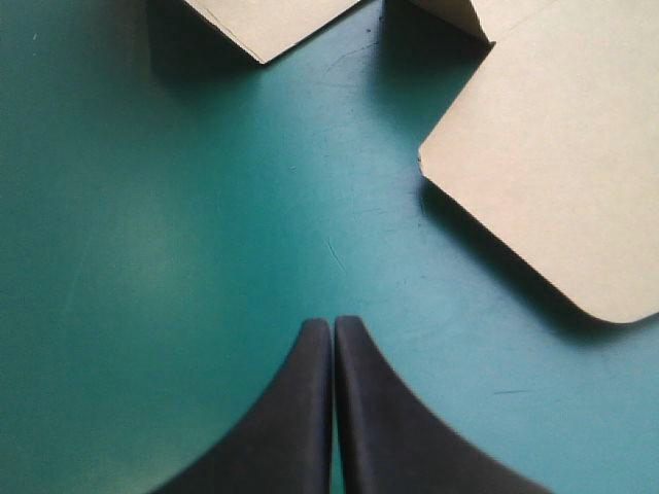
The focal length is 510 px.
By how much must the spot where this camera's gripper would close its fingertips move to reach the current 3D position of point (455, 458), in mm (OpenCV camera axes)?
(15, -2, -56)

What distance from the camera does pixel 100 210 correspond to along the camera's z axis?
0.277 m

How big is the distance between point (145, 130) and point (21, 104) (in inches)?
3.49

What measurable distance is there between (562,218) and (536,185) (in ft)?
0.068

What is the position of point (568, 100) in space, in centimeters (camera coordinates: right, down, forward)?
(13.2, -6.6, 27.9)

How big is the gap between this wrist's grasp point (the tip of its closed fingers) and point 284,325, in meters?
0.119

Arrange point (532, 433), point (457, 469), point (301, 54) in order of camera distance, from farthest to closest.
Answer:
point (301, 54), point (532, 433), point (457, 469)

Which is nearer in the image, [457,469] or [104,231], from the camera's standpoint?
[457,469]

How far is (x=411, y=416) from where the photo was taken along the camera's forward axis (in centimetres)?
7.6

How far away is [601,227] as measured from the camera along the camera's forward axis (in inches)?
9.55

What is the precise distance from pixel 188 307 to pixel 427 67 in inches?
7.52

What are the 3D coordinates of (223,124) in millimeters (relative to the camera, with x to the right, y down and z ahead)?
(-59, -57, 296)

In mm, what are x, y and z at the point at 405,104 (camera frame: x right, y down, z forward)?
(45, -67, 290)

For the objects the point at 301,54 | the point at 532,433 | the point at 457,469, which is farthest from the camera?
the point at 301,54

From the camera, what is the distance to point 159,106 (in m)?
0.307

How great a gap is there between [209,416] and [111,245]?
0.104 m

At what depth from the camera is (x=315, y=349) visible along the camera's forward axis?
9.9 cm

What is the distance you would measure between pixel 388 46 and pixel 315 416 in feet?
0.900

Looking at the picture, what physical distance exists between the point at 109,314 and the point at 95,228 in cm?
5.1

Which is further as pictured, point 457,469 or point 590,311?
point 590,311

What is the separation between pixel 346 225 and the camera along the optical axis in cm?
25.7

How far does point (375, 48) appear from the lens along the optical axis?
12.29 inches

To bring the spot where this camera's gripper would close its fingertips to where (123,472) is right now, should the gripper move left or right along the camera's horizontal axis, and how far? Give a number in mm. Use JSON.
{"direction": "left", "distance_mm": 86}

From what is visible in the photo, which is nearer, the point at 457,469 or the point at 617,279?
the point at 457,469

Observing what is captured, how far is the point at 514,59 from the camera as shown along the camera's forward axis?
29.6 centimetres

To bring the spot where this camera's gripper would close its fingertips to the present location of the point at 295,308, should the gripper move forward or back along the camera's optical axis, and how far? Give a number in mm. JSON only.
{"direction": "forward", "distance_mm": 119}

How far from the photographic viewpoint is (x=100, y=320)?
24.6 centimetres
